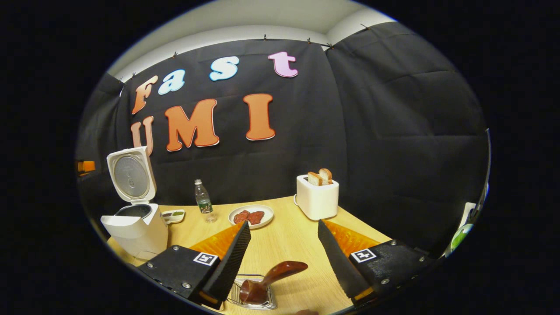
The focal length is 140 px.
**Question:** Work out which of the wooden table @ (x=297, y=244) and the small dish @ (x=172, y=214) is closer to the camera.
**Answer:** Looking at the wooden table @ (x=297, y=244) and the small dish @ (x=172, y=214), what sits nearer the lens is the wooden table.

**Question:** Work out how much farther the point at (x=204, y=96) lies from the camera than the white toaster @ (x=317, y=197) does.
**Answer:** Along the optical axis, the point at (x=204, y=96) lies beyond the white toaster @ (x=317, y=197) by 22.0 centimeters.

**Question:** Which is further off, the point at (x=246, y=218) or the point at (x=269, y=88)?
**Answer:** Comparing the point at (x=269, y=88) and the point at (x=246, y=218), the more distant object is the point at (x=269, y=88).

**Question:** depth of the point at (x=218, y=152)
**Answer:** From the lens, the point at (x=218, y=152) is about 73.3 centimeters away.

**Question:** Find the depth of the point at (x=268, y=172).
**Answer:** The distance between the lens and the point at (x=268, y=172) is 80.5 centimeters.

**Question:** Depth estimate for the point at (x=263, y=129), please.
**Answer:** Measured from the camera, the point at (x=263, y=129) is 76.3 centimeters away.

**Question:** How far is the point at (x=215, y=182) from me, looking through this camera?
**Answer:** Seen from the camera, the point at (x=215, y=182) lies at a depth of 75.1 centimeters.

